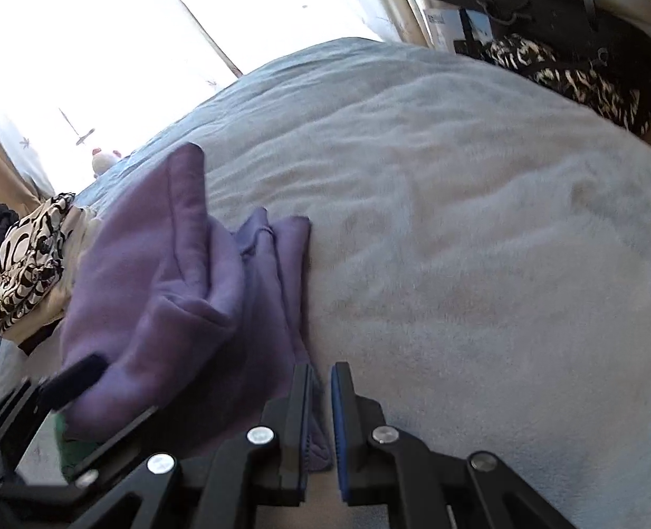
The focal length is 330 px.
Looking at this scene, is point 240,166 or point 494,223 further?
point 240,166

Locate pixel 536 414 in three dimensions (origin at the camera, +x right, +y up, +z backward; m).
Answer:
(0.119, -0.081, -0.138)

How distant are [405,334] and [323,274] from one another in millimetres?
100

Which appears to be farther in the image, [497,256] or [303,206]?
[303,206]

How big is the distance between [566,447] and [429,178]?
0.903 ft

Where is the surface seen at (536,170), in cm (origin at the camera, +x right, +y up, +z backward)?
(21.6, 10.1, -27.1)

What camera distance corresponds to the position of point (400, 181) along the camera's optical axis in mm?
330

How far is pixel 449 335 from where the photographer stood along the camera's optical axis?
0.199 m

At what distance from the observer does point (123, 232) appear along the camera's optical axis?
207 millimetres

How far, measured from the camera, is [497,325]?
18.9 cm

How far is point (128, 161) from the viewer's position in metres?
0.991

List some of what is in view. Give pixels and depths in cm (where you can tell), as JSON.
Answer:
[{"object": "bed", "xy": [503, 262], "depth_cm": 21.9}, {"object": "bright window", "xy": [118, 14]}]

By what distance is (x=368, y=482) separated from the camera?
0.060 meters

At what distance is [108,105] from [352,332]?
4.848ft

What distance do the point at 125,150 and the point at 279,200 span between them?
49.51 inches

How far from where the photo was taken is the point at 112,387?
0.426ft

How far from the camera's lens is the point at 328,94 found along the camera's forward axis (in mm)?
591
